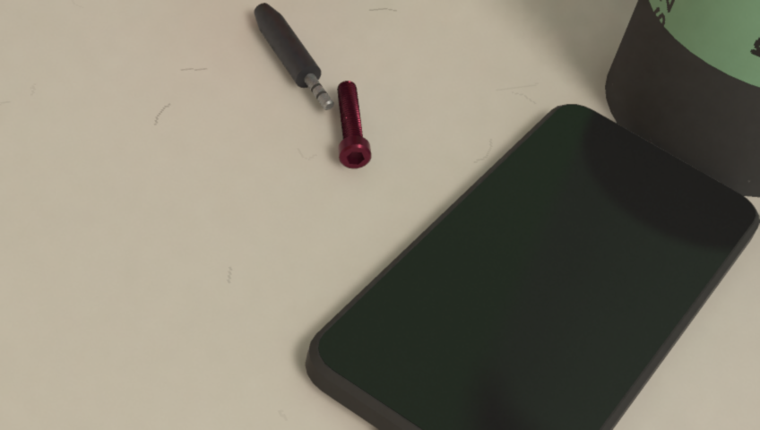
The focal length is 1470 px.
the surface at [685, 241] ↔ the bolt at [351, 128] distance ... 4 inches.
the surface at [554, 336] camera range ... 15 inches.
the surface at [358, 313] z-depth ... 15 inches.
